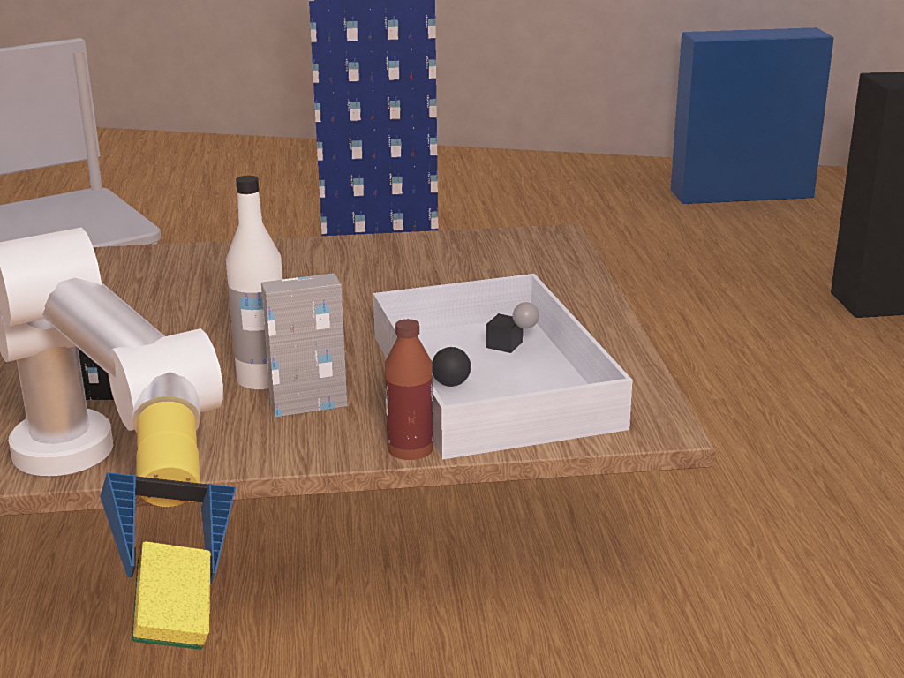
Which is at less depth: the sponge @ column 172, row 596 or the box @ column 305, row 343? Answer in JSON.
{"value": "sponge"}

Now determine: the bottle @ column 245, row 285 or the point at column 795, row 582, which is farther from the camera? Answer in JSON.
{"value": "point at column 795, row 582"}

Work out how far the point at column 894, row 312 is from the camera's viewpoint. Give it in cm. Answer in JSON.
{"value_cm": 363}

Is the point at column 698, row 217 at less than 600 cm from the camera? Answer in JSON.
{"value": true}

What is the true 3D distance from the bottle @ column 245, row 285 to the sponge @ column 172, row 596? Give it in cm. Answer in JSON.
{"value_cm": 61}

